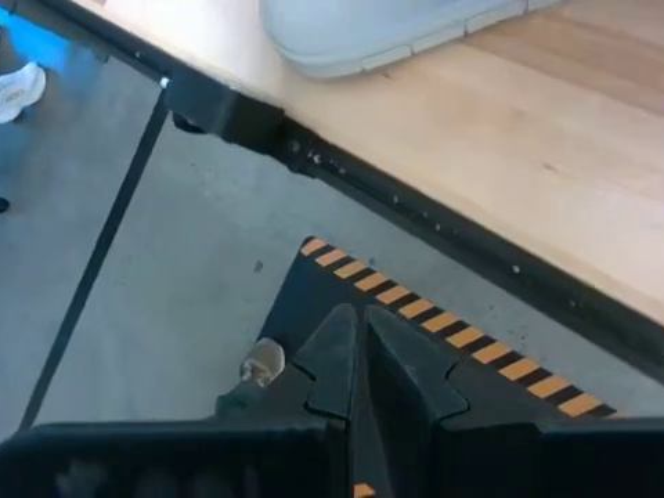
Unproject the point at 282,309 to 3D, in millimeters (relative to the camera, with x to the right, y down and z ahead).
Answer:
(-132, 161, 1205)

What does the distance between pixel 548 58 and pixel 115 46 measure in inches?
11.61

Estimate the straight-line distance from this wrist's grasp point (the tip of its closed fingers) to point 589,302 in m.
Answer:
0.12

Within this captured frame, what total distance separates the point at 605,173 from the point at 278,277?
1.07 metres

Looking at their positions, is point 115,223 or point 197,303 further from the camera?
point 115,223

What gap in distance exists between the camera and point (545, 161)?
0.641 ft

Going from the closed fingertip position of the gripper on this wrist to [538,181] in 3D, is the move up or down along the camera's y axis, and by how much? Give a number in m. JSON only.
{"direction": "up", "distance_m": 0.047}

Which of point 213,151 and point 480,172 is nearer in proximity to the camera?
point 480,172

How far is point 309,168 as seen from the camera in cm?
25.0

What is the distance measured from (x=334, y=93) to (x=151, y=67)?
0.15 metres

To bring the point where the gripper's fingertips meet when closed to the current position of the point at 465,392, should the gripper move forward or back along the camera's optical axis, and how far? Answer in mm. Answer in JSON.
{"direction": "back", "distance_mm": 44}

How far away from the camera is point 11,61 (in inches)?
73.55

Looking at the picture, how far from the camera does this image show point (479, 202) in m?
0.21

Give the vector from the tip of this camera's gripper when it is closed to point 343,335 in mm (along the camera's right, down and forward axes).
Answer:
(-7, -1, -24)

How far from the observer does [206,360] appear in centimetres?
131.3

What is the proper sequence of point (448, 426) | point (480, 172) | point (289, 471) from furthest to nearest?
point (480, 172)
point (448, 426)
point (289, 471)

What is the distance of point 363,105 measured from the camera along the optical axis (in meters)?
0.23

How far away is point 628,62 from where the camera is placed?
18.3cm

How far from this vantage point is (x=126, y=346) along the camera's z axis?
4.817 ft

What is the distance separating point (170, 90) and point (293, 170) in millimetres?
75

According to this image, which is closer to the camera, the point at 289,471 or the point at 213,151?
the point at 289,471

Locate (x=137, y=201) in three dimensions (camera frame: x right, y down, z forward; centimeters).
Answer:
(-64.3, -15.8, 147.4)

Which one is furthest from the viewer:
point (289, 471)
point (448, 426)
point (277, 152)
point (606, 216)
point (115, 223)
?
point (115, 223)

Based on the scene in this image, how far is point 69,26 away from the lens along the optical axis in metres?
0.35

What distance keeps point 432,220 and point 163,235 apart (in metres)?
1.33

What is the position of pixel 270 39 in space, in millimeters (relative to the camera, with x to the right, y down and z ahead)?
(-36, -121, 258)

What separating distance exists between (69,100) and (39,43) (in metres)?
0.35
